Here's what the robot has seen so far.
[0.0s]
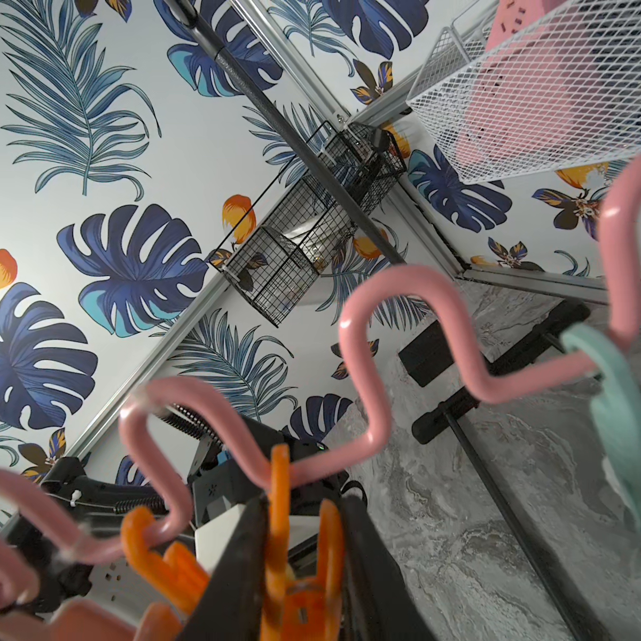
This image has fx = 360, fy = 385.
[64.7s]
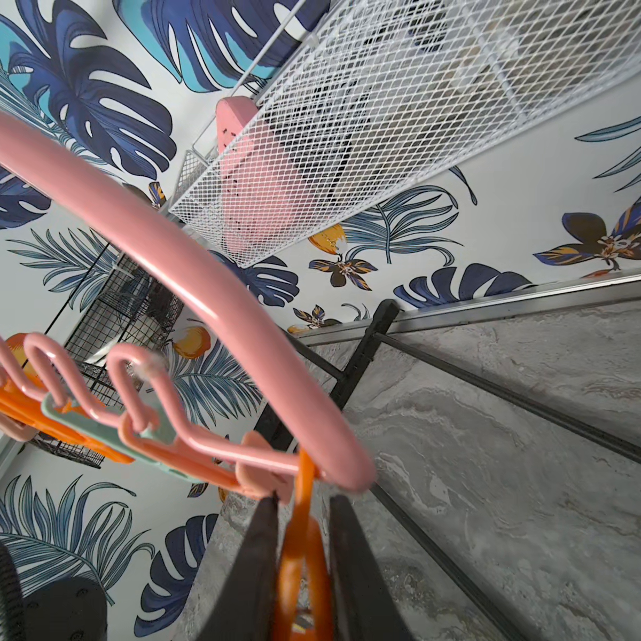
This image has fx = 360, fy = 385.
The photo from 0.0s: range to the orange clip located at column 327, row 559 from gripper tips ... 1 cm.
